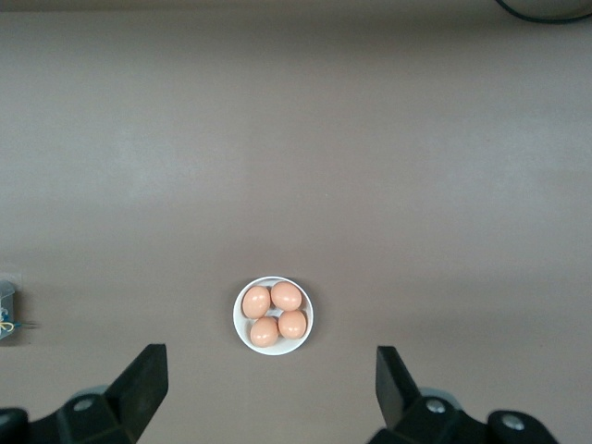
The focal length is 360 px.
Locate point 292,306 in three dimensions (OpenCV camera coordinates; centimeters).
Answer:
(-0.8, 12.1, 51.9)

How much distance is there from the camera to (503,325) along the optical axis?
0.563 m

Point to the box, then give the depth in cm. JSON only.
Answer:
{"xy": [6, 307], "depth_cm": 56.8}

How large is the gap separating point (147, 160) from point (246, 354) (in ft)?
1.150

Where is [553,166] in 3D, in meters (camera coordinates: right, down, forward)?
(0.395, -0.088, 0.549)

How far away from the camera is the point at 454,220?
1.831 feet

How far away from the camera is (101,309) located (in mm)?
584

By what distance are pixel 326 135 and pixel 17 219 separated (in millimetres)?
523

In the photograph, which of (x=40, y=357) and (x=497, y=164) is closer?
(x=497, y=164)

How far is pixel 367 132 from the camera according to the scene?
556 millimetres

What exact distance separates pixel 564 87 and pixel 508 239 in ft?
0.807

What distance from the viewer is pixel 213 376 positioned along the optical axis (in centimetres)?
58.3

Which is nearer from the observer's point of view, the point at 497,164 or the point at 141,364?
the point at 141,364

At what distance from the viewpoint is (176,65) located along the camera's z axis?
0.559 m

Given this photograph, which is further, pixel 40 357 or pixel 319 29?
pixel 40 357

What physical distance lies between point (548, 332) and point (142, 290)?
65.3 centimetres

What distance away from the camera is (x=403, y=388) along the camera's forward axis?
4.53 inches

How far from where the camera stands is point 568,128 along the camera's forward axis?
0.545 meters
